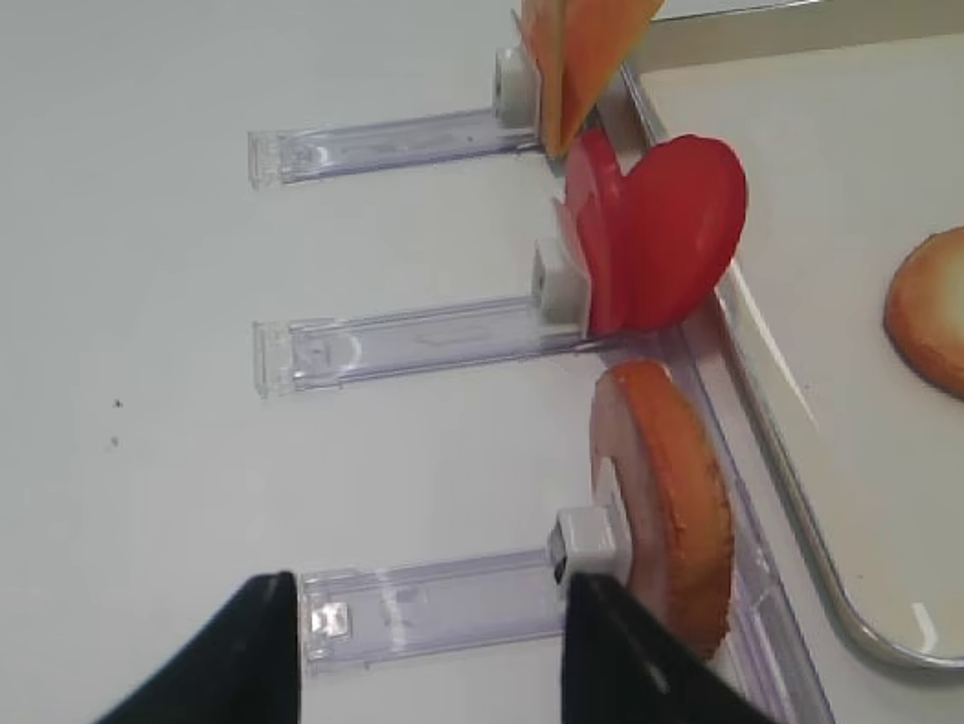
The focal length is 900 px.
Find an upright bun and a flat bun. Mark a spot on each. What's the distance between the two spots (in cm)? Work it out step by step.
Upright bun: pixel (665, 502), depth ~ 24.4 cm
Flat bun: pixel (957, 333), depth ~ 35.6 cm
Gap in the image plane ~ 15.3 cm
Depth gap = 35.6 - 24.4 = 11.2 cm
Distance = sqrt(gap in the image plane**2 + depth gap**2) = sqrt(15.3**2 + 11.2**2) = 19.0 cm
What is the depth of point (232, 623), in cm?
9.7
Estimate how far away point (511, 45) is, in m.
0.536
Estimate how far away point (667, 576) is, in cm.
24.8
